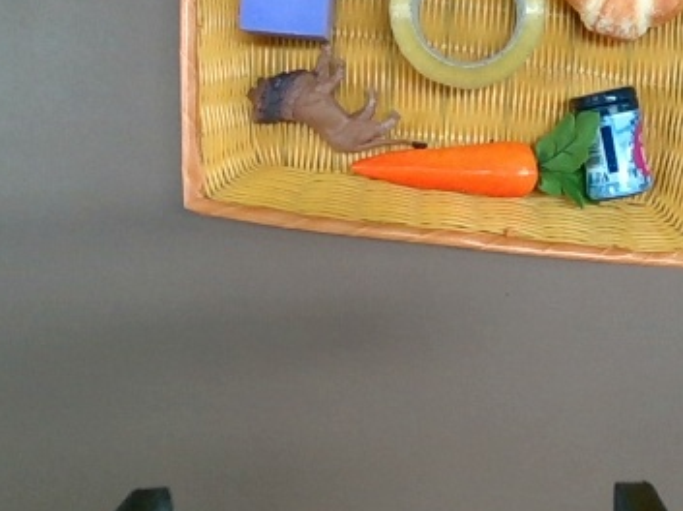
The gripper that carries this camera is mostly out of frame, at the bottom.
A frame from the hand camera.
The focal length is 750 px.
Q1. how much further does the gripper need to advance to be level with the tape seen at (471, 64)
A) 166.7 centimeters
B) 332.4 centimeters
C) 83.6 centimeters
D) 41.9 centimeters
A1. D

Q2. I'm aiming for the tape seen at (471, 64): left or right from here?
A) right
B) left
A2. A

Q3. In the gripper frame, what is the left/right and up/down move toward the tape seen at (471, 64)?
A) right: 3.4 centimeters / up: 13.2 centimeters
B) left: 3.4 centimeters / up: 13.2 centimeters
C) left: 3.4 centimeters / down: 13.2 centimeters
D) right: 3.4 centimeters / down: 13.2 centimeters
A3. A

